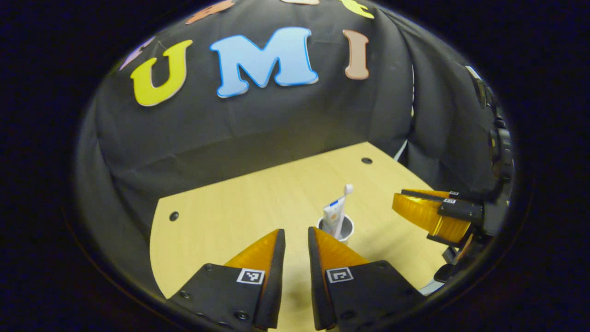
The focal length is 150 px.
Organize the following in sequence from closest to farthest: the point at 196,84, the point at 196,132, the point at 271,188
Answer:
1. the point at 196,84
2. the point at 196,132
3. the point at 271,188

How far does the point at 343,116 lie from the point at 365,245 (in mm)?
586

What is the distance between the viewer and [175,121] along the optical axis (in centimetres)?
38.2

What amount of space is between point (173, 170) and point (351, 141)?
86.2 centimetres

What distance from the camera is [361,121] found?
2.096 ft

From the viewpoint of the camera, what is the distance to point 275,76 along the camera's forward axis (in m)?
0.415

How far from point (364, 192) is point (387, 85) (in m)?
0.629

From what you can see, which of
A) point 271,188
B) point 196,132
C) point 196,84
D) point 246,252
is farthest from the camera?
point 271,188

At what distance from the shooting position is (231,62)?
0.331m

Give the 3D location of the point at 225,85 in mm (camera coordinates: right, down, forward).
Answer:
(-229, -311, 381)

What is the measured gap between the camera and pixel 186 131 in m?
0.424

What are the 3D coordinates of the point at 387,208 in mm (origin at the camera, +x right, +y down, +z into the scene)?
(360, 175, 466)

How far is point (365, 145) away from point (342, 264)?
0.832 m

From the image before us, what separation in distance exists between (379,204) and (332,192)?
20.2 centimetres

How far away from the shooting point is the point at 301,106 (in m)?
0.517

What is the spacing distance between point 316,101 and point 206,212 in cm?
68.3

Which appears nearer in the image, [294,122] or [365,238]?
[365,238]

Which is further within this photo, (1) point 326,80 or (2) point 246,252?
(1) point 326,80

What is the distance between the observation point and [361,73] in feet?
1.549

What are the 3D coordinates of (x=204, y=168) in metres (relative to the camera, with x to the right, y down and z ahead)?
(-0.382, 0.002, 0.543)

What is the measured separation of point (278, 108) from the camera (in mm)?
497

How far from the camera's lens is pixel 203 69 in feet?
1.021
